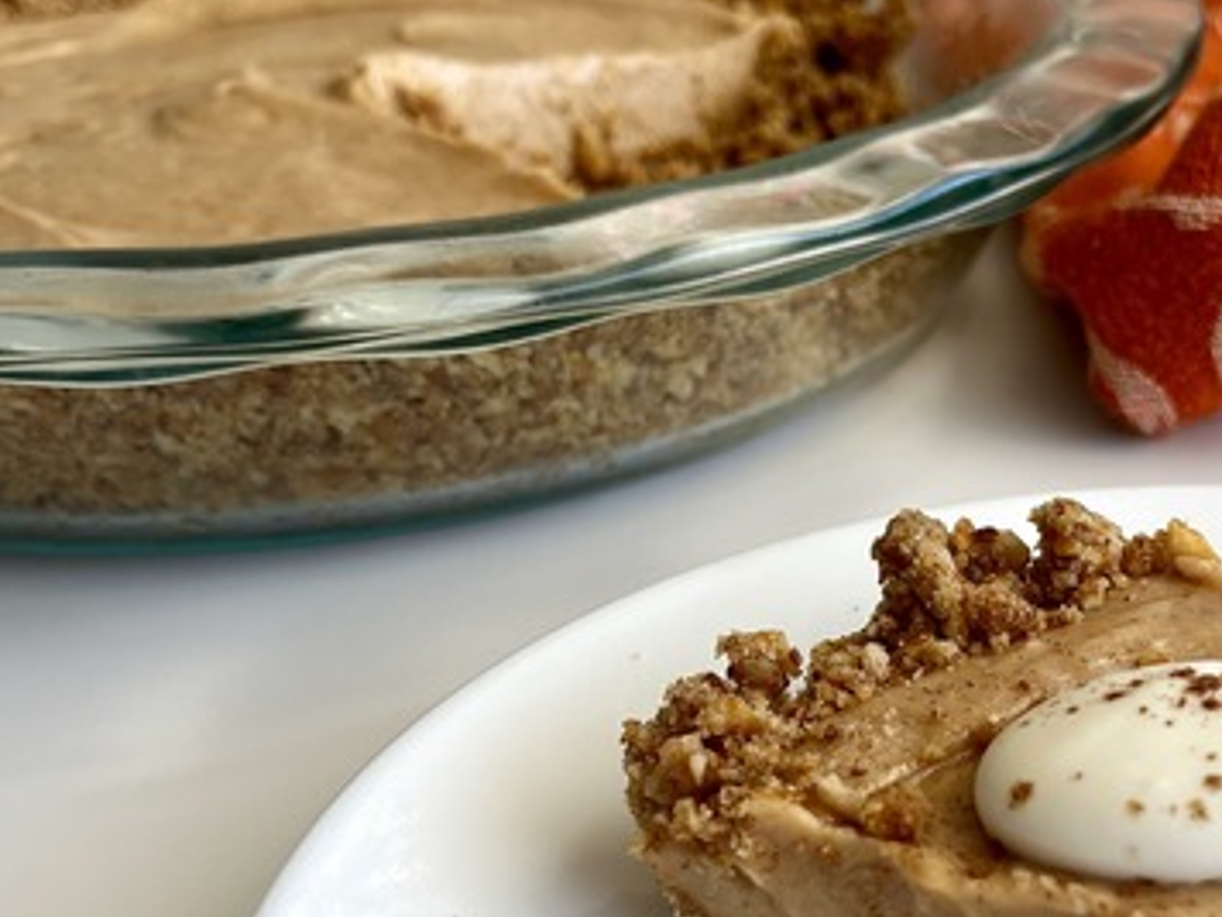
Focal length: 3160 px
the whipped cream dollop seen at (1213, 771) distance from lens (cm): 26
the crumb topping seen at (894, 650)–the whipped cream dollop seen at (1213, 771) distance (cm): 4
